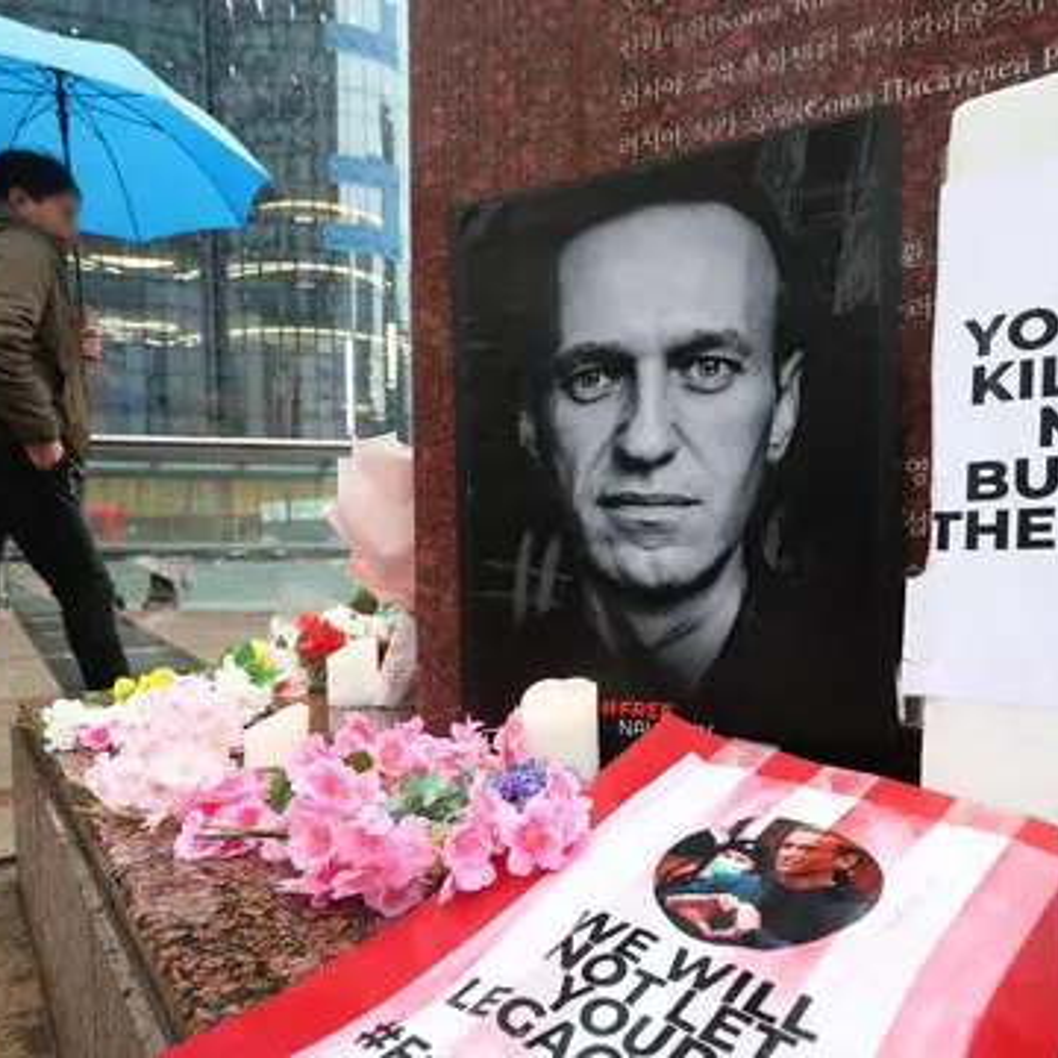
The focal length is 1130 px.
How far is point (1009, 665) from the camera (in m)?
0.796
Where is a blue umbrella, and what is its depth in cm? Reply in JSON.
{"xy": [39, 110], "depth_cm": 236.0}
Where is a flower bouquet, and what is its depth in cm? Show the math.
Pixel: (395, 815)
Opposite edges: (183, 821), (589, 806)
Apparent size = sqrt((589 - 183)^2 + (821 - 806)^2) = 406 px
True size: about 28.9 cm
Distance = focal length * true size / apparent size = 1130 * 28.9 / 406 = 80.4 cm
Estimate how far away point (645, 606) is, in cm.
108.8
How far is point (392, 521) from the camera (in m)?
1.363
